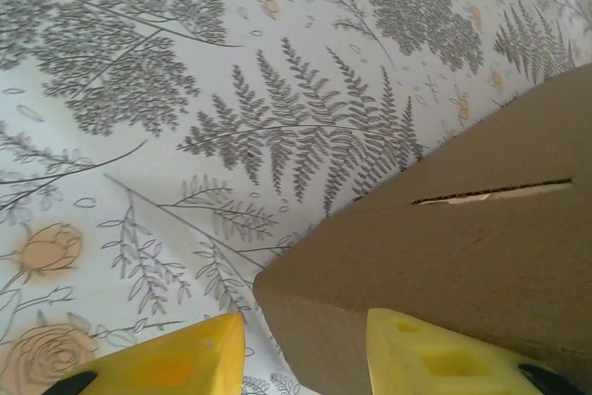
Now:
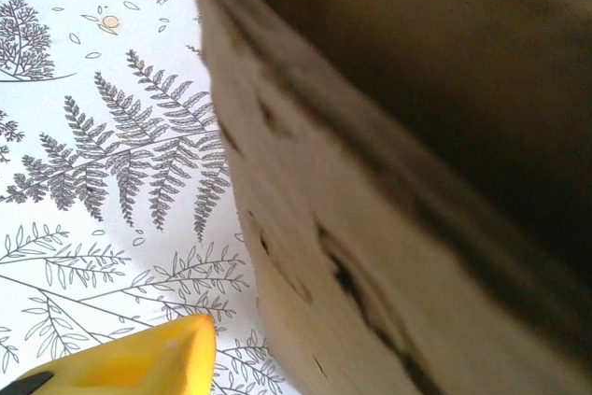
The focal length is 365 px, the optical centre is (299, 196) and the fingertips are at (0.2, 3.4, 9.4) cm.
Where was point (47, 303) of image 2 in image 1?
[213, 249]
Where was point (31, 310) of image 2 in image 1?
[201, 253]
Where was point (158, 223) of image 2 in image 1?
[298, 196]
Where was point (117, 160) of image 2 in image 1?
[271, 133]
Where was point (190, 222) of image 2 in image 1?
[321, 201]
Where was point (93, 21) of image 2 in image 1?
[258, 1]
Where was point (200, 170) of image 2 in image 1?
[330, 158]
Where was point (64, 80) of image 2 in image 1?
[233, 50]
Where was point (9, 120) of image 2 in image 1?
[188, 75]
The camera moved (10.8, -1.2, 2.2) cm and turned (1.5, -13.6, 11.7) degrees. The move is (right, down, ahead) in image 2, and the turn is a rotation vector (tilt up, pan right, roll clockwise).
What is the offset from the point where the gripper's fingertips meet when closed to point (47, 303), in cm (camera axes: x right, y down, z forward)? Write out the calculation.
In image 1: (213, 249)
Lens distortion: small
Corrected for the turn = (213, 249) rotated by (-1.5, 13.6, -11.7) degrees = (314, 265)
Disparity in x = 314 - 47 = 267 px
Pixels from centre = 314 - 299 = 15 px
Depth = (focal length × move right - pixels from centre × move ahead) / disparity = (365 × 10.8 - 15 × 2.2) / 267 = (3942 - 33) / 267 = 3909 / 267 = 14.6 cm
Right of the camera ≈ -10.2 cm
Down from the camera ≈ 4.4 cm
Offset = (right, down, depth) - fingertips = (-10.2, 4.4, 14.6) - (0.2, 3.4, 9.4) = (-10.4, 1.0, 5.2) cm
Would closing now pinch that exact spot? no
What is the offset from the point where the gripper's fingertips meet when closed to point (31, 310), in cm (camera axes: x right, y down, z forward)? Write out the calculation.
In image 1: (201, 253)
Lens distortion: small
Corrected for the turn = (201, 253) rotated by (-1.5, 13.6, -11.7) degrees = (303, 270)
Disparity in x = 303 - 31 = 272 px
Pixels from centre = 303 - 299 = 4 px
Depth = (focal length × move right - pixels from centre × move ahead) / disparity = (365 × 10.8 - 4 × 2.2) / 272 = (3942 - 8.8) / 272 = 3933.2 / 272 = 14.5 cm
Right of the camera ≈ -10.8 cm
Down from the camera ≈ 4.6 cm
Offset = (right, down, depth) - fingertips = (-10.8, 4.6, 14.5) - (0.2, 3.4, 9.4) = (-11.0, 1.2, 5.1) cm
Would closing now pinch that exact spot? no
